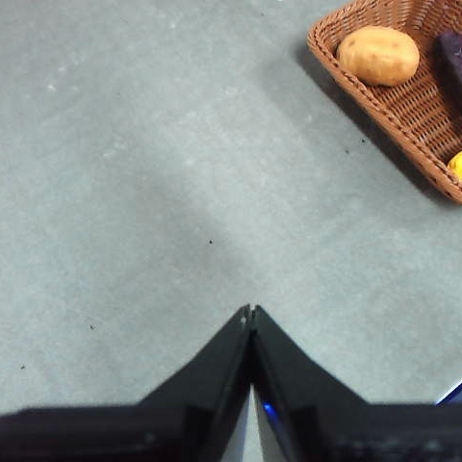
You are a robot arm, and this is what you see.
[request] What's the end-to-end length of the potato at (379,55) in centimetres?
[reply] 9.4
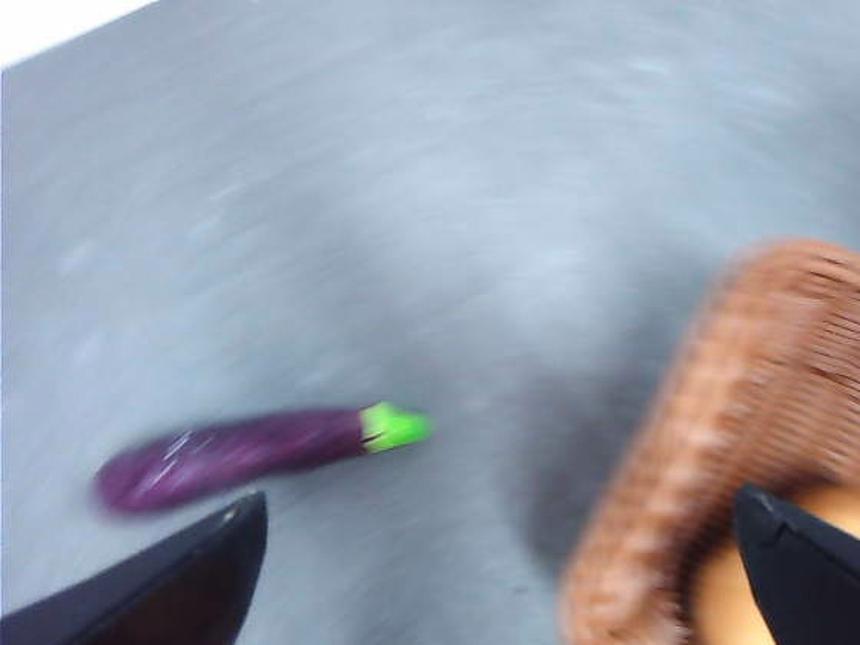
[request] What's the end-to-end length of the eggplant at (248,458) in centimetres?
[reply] 16.0
